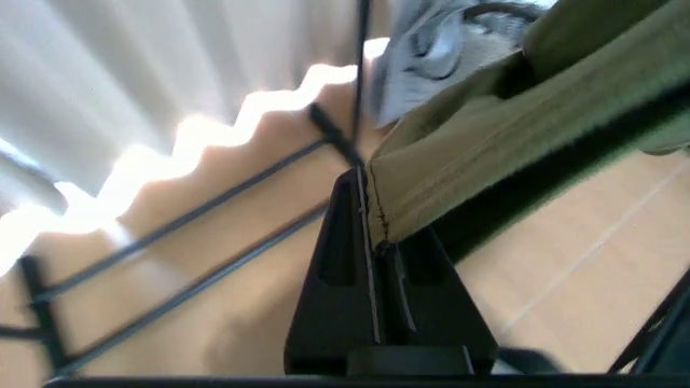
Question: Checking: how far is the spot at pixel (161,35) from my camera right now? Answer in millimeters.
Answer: 710 mm.

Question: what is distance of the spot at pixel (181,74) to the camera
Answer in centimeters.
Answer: 81 cm.

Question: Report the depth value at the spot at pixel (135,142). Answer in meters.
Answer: 0.86 m.

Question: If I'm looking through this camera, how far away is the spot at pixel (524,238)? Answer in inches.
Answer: 32 in.

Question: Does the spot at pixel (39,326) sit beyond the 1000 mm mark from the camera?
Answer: No.

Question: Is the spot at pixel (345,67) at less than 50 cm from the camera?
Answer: No.

